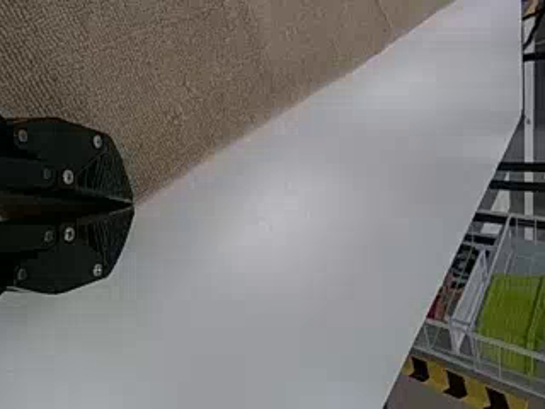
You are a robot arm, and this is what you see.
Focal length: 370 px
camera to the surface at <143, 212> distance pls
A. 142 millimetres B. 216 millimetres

B. 216 millimetres

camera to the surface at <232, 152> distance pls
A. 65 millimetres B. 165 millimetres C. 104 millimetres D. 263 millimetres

D. 263 millimetres

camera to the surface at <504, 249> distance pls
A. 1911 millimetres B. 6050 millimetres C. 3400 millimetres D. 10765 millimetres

A. 1911 millimetres

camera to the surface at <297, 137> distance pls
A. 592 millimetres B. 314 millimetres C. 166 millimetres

B. 314 millimetres

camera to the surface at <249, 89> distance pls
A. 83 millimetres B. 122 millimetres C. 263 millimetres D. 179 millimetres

C. 263 millimetres

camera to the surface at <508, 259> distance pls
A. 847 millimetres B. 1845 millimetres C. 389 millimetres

B. 1845 millimetres

